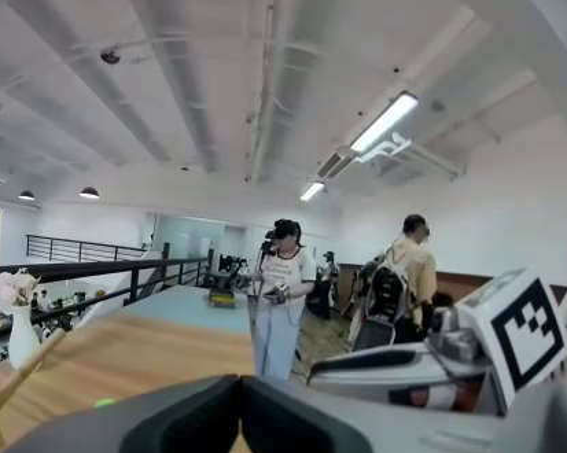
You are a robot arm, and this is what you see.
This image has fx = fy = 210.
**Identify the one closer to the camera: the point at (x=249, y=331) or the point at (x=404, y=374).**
the point at (x=404, y=374)

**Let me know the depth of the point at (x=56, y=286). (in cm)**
425.8 cm

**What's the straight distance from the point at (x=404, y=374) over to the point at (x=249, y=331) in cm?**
107.9 cm

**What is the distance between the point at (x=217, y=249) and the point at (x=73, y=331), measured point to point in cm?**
543.4 cm

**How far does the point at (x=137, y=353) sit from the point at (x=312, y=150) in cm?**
440.9 cm

